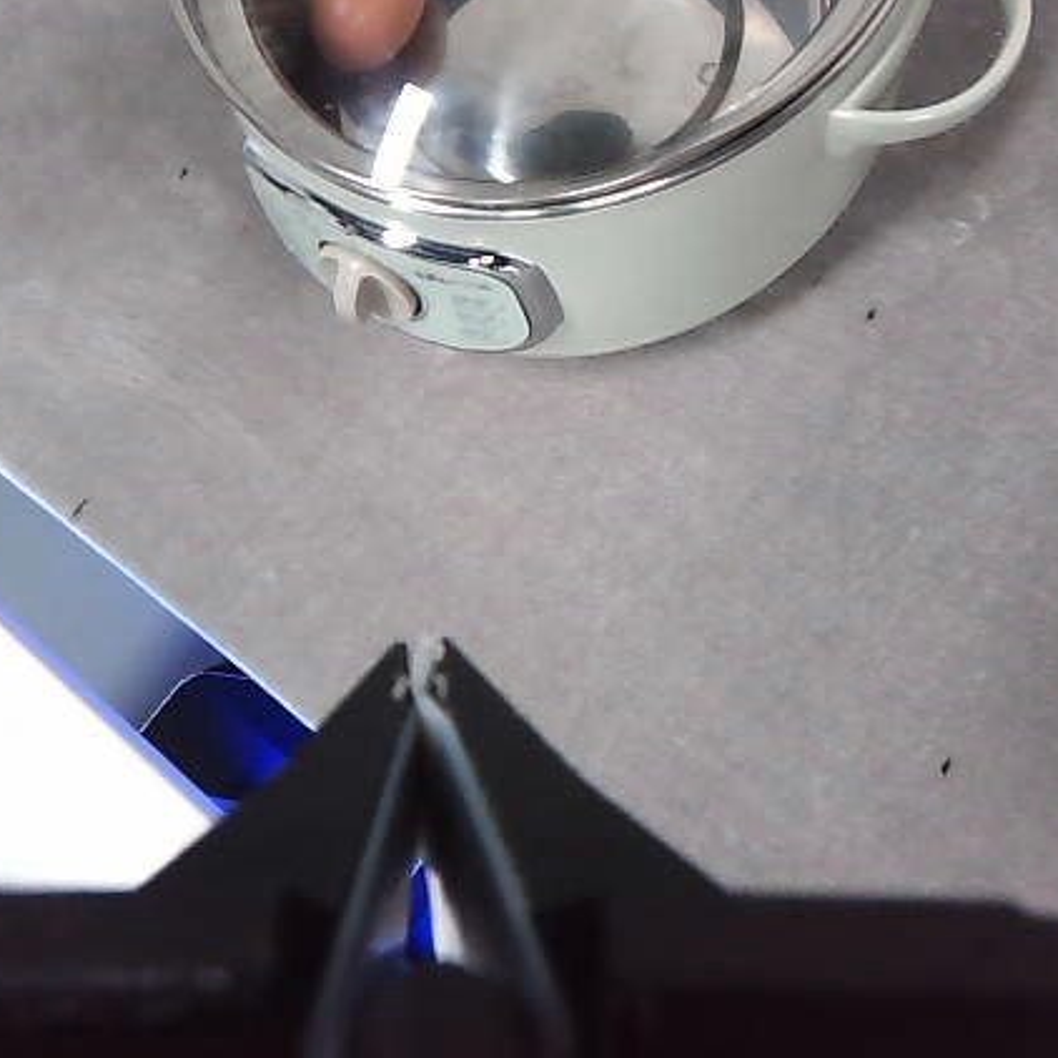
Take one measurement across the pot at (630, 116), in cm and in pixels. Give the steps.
Actual span ≈ 22.2 cm
Edge pixels: (234, 105), (984, 105)
Span in the image = 984 - 234 = 750 px
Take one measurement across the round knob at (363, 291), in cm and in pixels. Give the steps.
Actual span ≈ 3.6 cm
Edge pixels: (321, 270), (415, 317)
Span in the image = √((415 - 321)² + (317 - 270)²) = 105 px
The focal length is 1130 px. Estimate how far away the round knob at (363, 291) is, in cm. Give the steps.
Depth = focal length × actual span / span in the image = 1130 × 3.6 / 105 = 38.7 cm
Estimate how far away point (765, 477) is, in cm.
42.6
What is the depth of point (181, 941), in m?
0.054
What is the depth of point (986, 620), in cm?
39.5
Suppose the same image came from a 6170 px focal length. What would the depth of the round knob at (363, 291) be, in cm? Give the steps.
Depth = focal length × actual span / span in the image = 6170 × 3.6 / 105 = 211.5 cm
